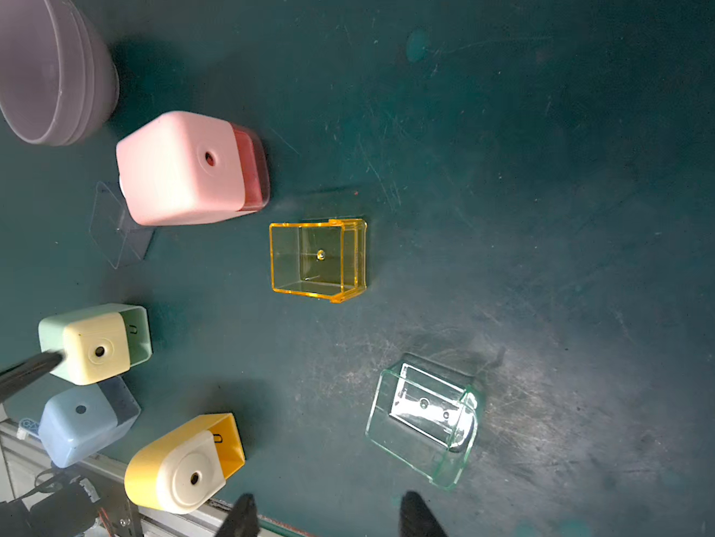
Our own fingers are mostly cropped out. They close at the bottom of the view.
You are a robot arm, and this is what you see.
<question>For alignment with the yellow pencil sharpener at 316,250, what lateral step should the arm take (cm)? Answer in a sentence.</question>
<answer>The lateral offset of the yellow pencil sharpener at 316,250 from the gripper fingertips is 0.5 cm to the left.</answer>
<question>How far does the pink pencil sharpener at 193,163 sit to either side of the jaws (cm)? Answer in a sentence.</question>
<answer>Centering the tool tip on the pink pencil sharpener at 193,163 calls for a sideways translation of 7.7 cm to the left.</answer>
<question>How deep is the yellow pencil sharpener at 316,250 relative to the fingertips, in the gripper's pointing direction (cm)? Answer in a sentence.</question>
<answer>For the fingertips to be even with the yellow pencil sharpener at 316,250, the arm must advance 19.3 cm.</answer>
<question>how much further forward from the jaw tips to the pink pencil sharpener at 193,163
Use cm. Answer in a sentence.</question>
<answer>Ignoring sideways offset, the pink pencil sharpener at 193,163 is ahead of the fingertips along the tool axis by 16.6 cm.</answer>
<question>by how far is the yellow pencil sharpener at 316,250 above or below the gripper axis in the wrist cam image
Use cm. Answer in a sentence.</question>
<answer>Measured in the wrist cam image, the yellow pencil sharpener at 316,250's vertical distance from the end effector's aim line is 0.4 cm up.</answer>
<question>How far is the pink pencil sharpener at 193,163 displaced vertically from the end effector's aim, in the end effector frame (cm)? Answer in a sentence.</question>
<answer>In the gripper's frame, the pink pencil sharpener at 193,163 sits relative to its pointing line, up or down, at 6.2 cm up.</answer>
